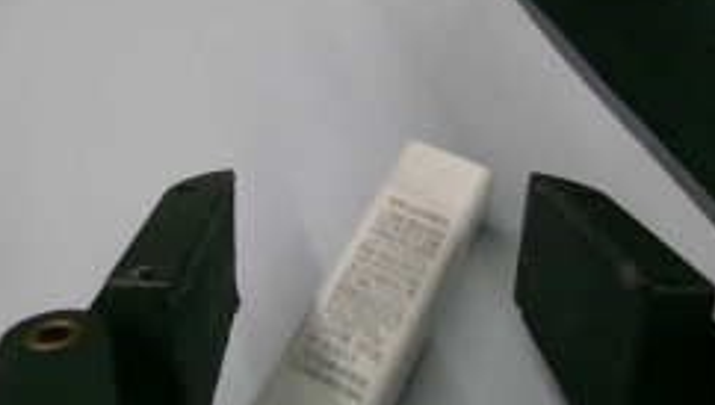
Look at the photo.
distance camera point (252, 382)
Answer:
129 millimetres
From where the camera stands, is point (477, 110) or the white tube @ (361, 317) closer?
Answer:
The white tube @ (361, 317)
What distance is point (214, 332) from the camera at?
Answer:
87 millimetres
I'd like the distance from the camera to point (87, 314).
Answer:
68 millimetres
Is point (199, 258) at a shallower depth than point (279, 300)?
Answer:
Yes
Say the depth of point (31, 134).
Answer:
161 millimetres
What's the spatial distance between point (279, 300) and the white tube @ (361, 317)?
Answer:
31 millimetres
